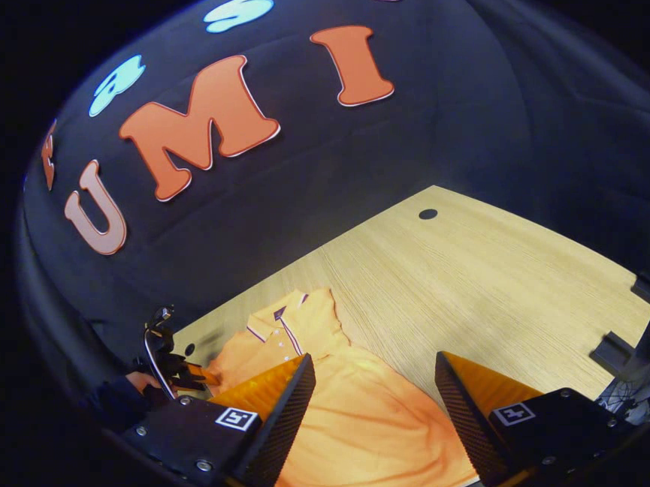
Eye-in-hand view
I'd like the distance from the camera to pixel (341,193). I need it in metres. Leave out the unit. 0.653
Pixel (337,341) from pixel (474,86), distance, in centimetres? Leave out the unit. 90.1
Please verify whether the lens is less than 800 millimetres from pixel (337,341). yes
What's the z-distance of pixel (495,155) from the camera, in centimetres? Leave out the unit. 61.6
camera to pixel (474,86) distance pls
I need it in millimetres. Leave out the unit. 500
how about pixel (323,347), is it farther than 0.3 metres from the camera yes
